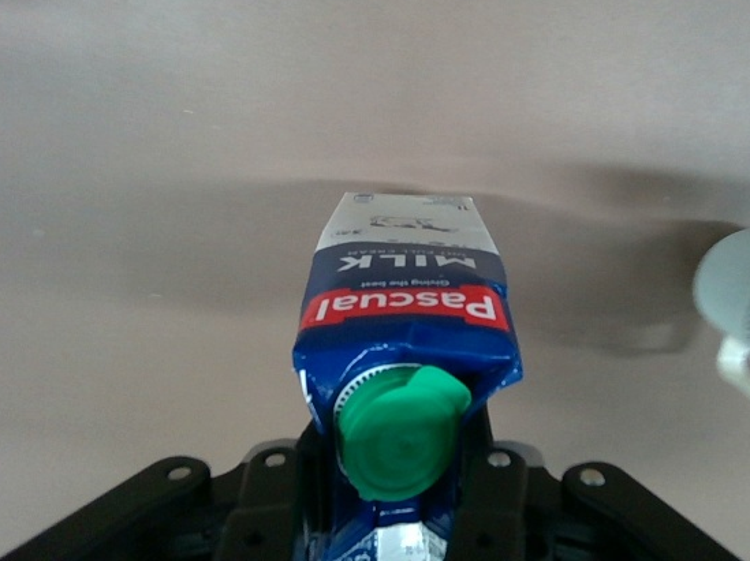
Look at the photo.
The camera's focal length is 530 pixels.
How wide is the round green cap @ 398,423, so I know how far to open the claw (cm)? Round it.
Around 3 cm across.
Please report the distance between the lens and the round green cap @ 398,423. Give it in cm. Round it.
I'd say 13 cm.
